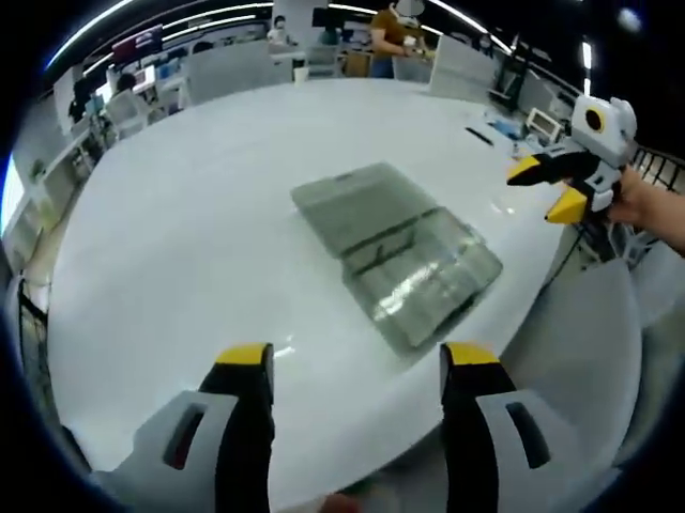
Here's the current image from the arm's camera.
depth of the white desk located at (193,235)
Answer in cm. ~26.8 centimetres.
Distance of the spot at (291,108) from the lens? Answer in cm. ~58.8 centimetres.
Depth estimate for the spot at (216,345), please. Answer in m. ~0.189 metres.
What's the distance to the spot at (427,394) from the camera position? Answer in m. ~0.183 metres.
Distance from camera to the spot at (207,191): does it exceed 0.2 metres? Yes.
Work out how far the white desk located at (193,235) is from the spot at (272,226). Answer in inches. ~4.9 inches.
